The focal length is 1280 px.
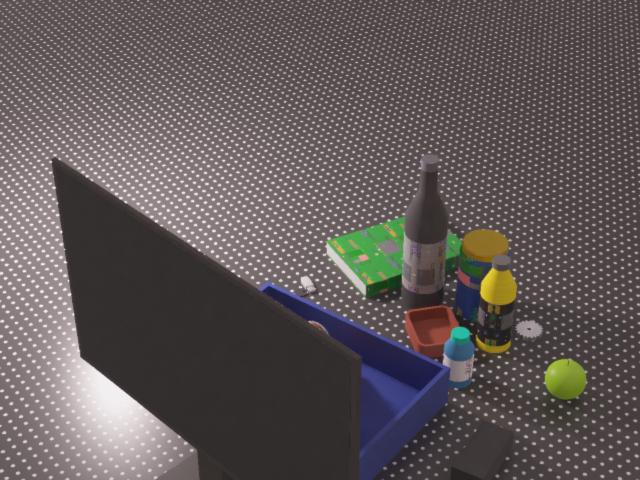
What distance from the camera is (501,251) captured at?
2204 mm

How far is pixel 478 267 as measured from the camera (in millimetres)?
2207

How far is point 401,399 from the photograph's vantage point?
2121 millimetres

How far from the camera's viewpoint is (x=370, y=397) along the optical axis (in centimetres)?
212.5

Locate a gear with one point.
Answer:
(528,331)

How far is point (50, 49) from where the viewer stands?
10.281 ft

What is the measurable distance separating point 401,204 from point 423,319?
1.217ft

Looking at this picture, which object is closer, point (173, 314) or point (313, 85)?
point (173, 314)

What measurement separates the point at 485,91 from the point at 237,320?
1504 millimetres

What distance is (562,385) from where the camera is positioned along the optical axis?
6.852 ft

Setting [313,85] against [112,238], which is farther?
[313,85]

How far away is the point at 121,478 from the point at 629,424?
0.818 m

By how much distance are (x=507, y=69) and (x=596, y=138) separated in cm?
35.1

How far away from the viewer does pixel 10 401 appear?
6.966 feet

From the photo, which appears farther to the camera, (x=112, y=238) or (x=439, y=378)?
(x=439, y=378)

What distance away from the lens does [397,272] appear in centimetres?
235.9

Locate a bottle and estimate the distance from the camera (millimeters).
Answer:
(459, 357), 2107 millimeters

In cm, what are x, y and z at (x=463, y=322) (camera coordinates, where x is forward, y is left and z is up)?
(228.7, -25.6, -14.7)

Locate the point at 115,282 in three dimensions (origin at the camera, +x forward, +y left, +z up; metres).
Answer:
(1.814, 0.290, -0.060)
